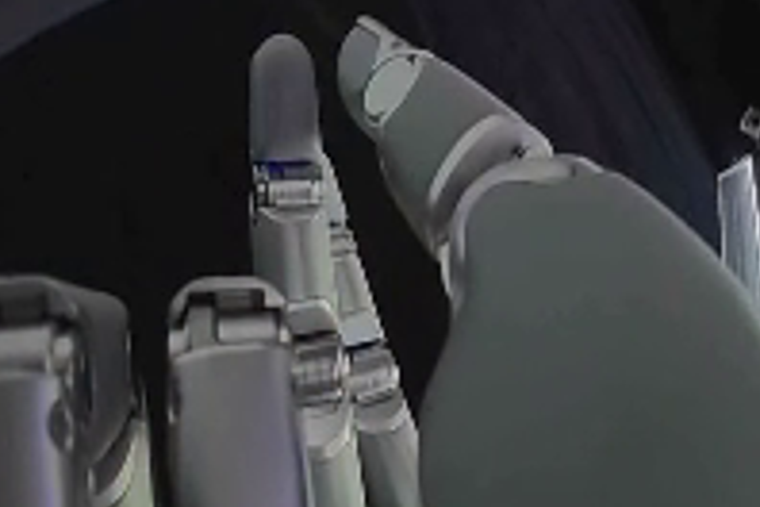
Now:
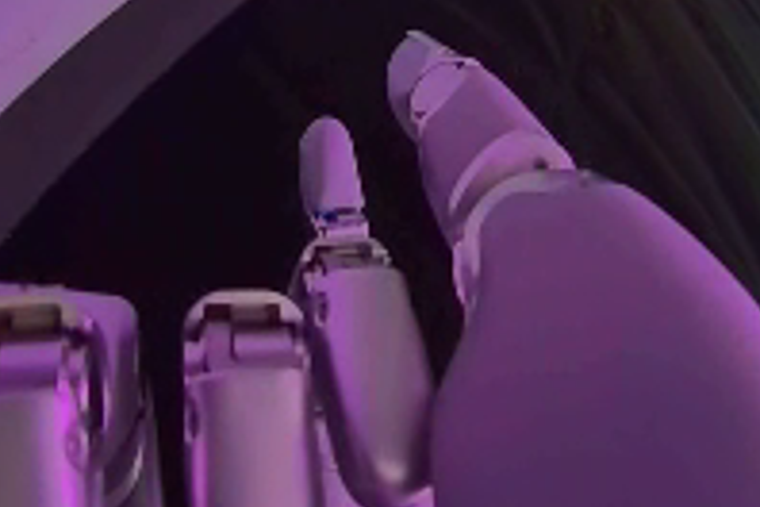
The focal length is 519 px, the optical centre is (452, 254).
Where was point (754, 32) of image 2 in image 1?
[650, 144]
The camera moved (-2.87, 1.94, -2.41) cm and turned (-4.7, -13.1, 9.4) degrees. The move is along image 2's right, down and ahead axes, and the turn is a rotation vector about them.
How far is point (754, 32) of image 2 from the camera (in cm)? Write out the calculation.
In image 1: (650, 144)
Lens distortion: too large to triangulate
Depth by eye ≈ 164.3 cm
